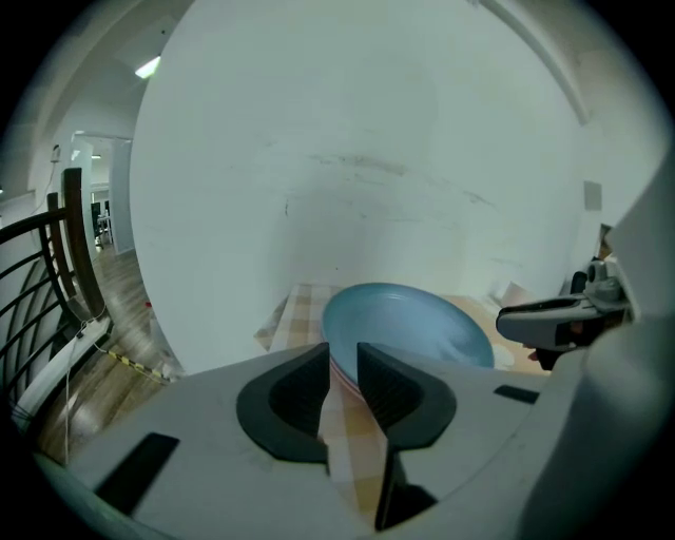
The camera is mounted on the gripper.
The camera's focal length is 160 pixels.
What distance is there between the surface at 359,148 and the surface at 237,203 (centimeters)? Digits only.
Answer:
27.4
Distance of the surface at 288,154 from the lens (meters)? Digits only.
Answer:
0.267
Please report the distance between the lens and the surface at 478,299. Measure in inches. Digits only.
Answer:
16.1
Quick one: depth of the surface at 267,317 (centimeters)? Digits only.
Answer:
39.8
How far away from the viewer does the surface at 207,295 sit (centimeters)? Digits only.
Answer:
36.3
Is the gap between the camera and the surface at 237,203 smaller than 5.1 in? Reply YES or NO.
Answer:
NO.
